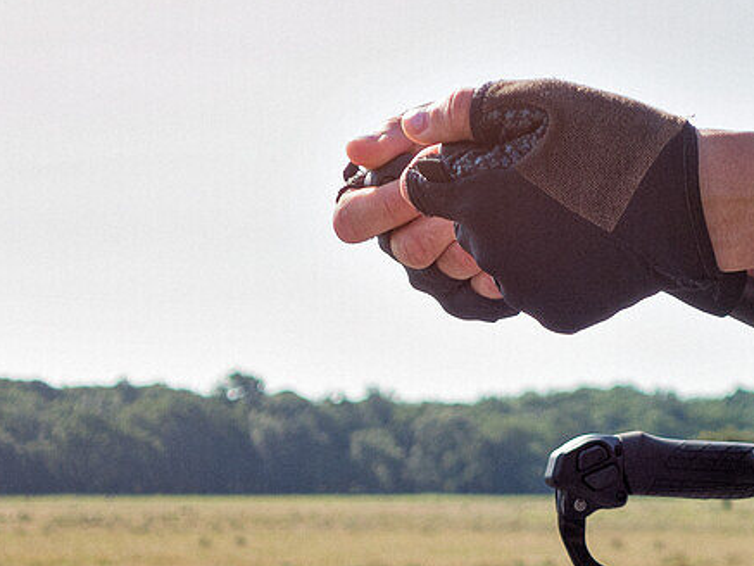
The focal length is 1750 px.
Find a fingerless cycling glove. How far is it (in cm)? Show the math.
Location: (577, 202)
Endpoints: (444, 145), (744, 278)
Apparent size = sqrt((744 - 444)^2 + (278 - 145)^2) = 328 px
True size: about 15.2 cm
Depth = focal length * true size / apparent size = 1750 * 15.2 / 328 = 81.1 cm
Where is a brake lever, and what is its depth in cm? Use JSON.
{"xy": [592, 494], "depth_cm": 104.8}
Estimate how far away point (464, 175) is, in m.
0.817
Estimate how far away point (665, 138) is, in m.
0.804
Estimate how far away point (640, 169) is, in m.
0.803
